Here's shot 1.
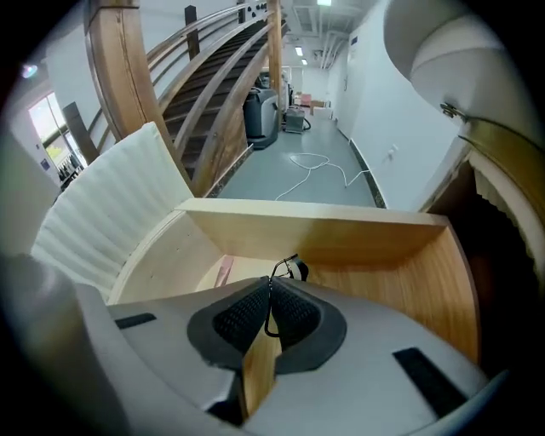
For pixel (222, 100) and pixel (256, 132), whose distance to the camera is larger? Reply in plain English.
In terms of distance to the camera, between pixel (222, 100) and pixel (256, 132) the larger belongs to pixel (256, 132).
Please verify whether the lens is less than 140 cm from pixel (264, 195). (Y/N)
Y
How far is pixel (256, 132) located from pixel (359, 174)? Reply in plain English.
Measured point to point, pixel (256, 132) and pixel (359, 174) are 127.5 cm apart.
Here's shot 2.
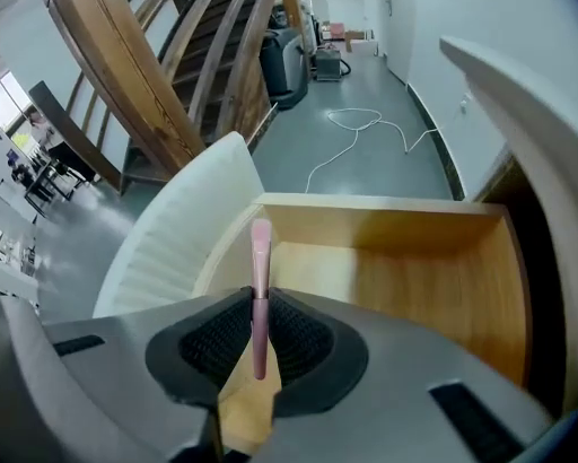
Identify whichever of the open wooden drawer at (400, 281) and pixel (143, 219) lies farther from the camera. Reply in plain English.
From the camera's viewpoint, the farther of the open wooden drawer at (400, 281) and pixel (143, 219) is the open wooden drawer at (400, 281).
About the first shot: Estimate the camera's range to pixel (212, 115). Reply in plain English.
The depth of pixel (212, 115) is 86.4 cm.
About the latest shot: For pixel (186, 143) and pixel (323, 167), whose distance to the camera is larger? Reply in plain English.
In terms of distance to the camera, between pixel (186, 143) and pixel (323, 167) the larger belongs to pixel (323, 167).
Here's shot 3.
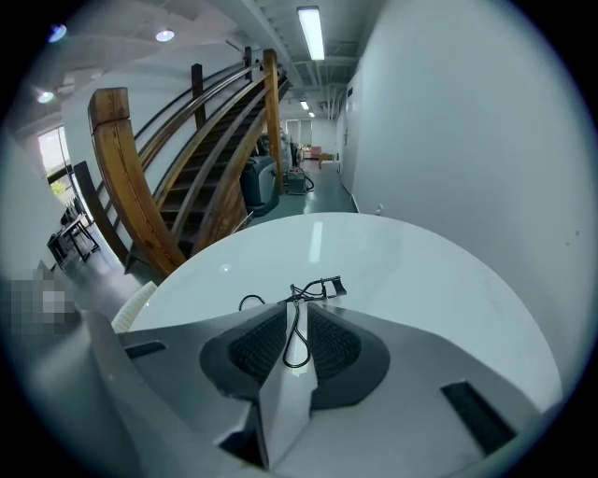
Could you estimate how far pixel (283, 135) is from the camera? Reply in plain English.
Judging by eye, pixel (283, 135) is 216.3 cm from the camera.
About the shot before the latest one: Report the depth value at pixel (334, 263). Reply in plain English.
The camera sees pixel (334, 263) at a depth of 24.5 cm.
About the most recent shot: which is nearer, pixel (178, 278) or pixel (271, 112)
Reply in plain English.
Of the two, pixel (178, 278) and pixel (271, 112), the one nearest the camera is pixel (178, 278).
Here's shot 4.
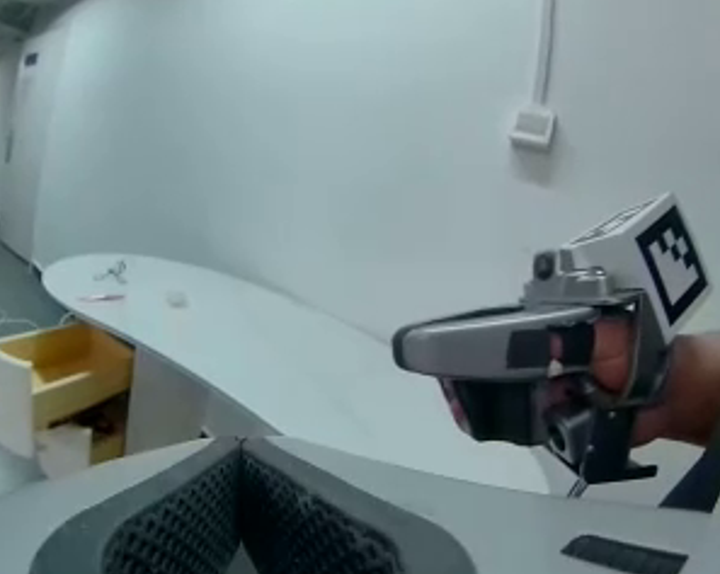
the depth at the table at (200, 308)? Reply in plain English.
From where the picture was taken, the table at (200, 308) is about 80.7 cm away.
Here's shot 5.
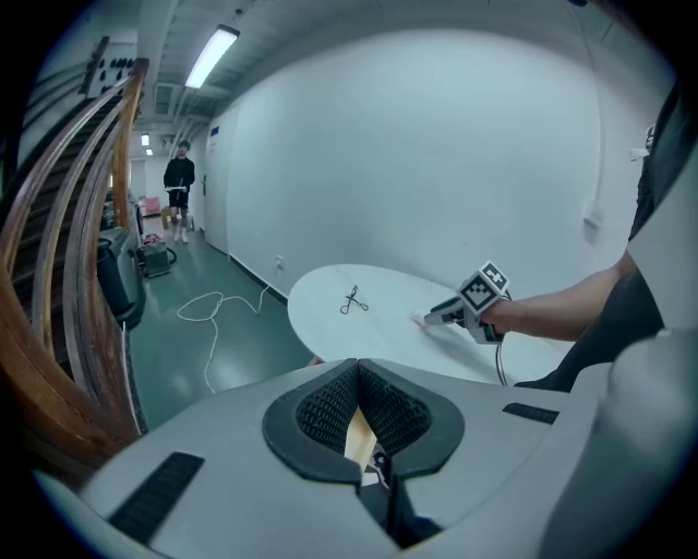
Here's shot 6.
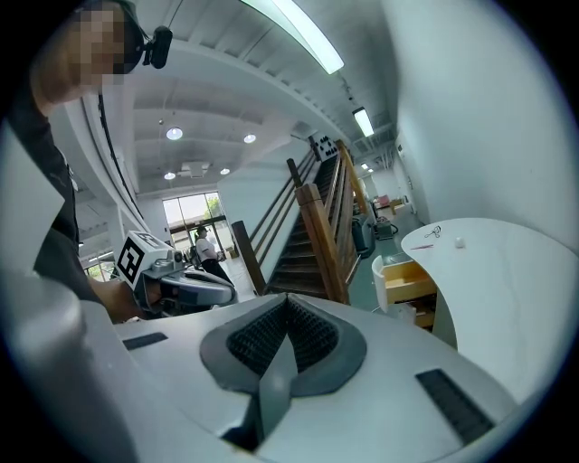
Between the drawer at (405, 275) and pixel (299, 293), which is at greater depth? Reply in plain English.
As for the drawer at (405, 275) and pixel (299, 293), the farther away is pixel (299, 293).
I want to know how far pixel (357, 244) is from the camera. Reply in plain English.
The distance between the camera and pixel (357, 244) comes out to 221.4 cm.
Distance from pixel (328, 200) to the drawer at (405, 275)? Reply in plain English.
Between the drawer at (405, 275) and pixel (328, 200), the distance is 105.7 cm.
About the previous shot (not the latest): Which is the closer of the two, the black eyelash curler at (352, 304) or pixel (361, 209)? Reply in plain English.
Looking at the black eyelash curler at (352, 304) and pixel (361, 209), what sits nearer the lens is the black eyelash curler at (352, 304).
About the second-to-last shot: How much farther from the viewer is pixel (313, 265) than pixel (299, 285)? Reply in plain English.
The distance from the camera to pixel (313, 265) exceeds that to pixel (299, 285) by 68.5 cm.
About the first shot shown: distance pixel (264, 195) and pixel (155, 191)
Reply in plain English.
Pixel (264, 195) and pixel (155, 191) are 95.8 cm apart.
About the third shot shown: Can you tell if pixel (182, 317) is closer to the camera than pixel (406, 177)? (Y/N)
Y
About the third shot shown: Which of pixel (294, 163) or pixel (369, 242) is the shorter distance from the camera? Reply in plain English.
For pixel (294, 163) versus pixel (369, 242), closer to the camera is pixel (369, 242).
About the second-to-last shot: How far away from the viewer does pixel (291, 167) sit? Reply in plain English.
The distance between the camera and pixel (291, 167) comes out to 101.7 cm.
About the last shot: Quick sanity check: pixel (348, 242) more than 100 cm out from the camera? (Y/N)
Y
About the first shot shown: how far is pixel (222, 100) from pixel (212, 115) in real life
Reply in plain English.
Going straight from pixel (212, 115) to pixel (222, 100) covers 16.7 cm.
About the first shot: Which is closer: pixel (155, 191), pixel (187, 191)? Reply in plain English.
Measured from the camera, the closer of pixel (155, 191) and pixel (187, 191) is pixel (155, 191).
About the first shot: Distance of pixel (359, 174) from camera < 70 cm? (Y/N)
N
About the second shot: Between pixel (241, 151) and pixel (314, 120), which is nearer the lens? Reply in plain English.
In the depth comparison of pixel (314, 120) and pixel (241, 151), the closer one is pixel (241, 151).
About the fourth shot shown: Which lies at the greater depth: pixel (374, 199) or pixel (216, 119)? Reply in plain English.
Between pixel (374, 199) and pixel (216, 119), the more distant from the lens is pixel (216, 119).
